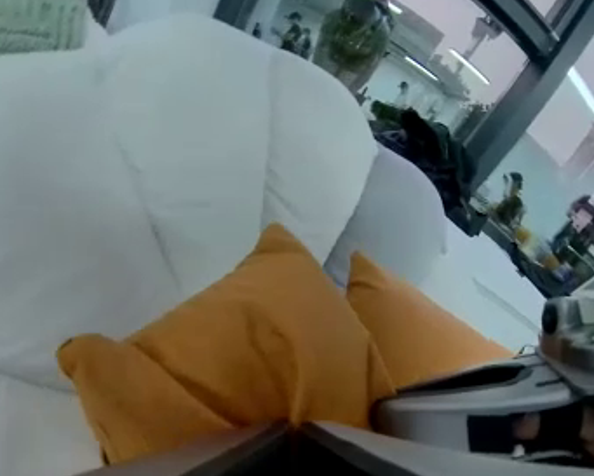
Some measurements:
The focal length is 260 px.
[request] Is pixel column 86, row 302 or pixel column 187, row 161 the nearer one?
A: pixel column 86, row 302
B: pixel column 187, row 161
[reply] A
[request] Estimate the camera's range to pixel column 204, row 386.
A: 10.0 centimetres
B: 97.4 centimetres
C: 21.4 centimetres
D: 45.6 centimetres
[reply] A
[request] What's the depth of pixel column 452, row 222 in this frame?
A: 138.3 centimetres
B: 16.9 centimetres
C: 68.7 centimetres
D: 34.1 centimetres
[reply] C
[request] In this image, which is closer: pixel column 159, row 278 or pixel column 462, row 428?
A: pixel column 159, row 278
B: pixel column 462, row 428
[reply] B
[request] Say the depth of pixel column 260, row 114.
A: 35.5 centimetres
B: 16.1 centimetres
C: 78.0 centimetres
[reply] A
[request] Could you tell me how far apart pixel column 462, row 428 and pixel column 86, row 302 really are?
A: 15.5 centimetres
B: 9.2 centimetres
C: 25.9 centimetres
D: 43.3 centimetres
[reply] C
